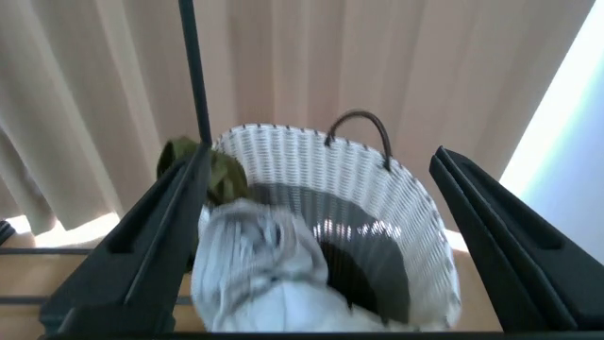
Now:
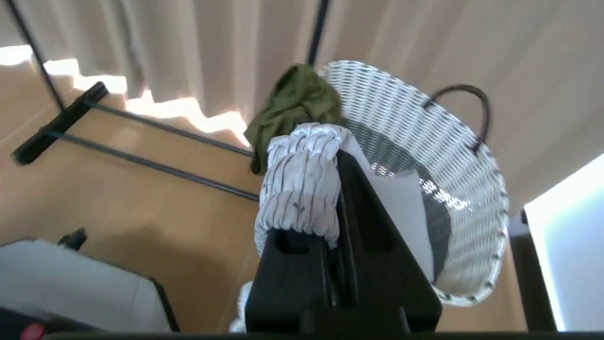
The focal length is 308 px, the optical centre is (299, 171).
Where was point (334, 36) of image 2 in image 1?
[234, 109]
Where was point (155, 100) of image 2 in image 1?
[67, 228]
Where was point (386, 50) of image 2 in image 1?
[289, 108]
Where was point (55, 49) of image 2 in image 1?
out of view
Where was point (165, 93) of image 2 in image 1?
[78, 217]
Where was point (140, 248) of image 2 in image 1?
out of view
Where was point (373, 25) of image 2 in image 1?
[267, 89]
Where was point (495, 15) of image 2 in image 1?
[372, 50]
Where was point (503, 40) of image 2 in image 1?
[388, 69]
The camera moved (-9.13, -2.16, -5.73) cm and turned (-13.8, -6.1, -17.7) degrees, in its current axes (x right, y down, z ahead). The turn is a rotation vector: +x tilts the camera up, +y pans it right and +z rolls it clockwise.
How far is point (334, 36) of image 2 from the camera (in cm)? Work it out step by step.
Match in image 1: (234, 109)
Lens distortion: small
Corrected for the turn = (234, 109) rotated by (13.8, 6.1, 17.7) degrees = (298, 15)
Disparity in x = 298 - 334 = -36 px
Pixels from centre = 298 - 299 = -1 px
Depth = (focal length * move right - pixels from centre * move ahead) / disparity = (308 * (-9.13) - (-1) * (-5.73)) / (-36) = (-2812.04 - 5.73) / (-36) = -2817.77 / (-36) = 78.3 cm
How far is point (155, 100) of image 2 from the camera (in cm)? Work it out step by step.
Match in image 1: (67, 228)
Lens distortion: small
Corrected for the turn = (67, 228) rotated by (13.8, 6.1, 17.7) degrees = (117, 89)
Disparity in x = 117 - 155 = -38 px
Pixels from centre = 117 - 299 = -182 px
Depth = (focal length * move right - pixels from centre * move ahead) / disparity = (308 * (-9.13) - (-182) * (-5.73)) / (-38) = (-2812.04 - 1042.86) / (-38) = -3854.9 / (-38) = 101.4 cm
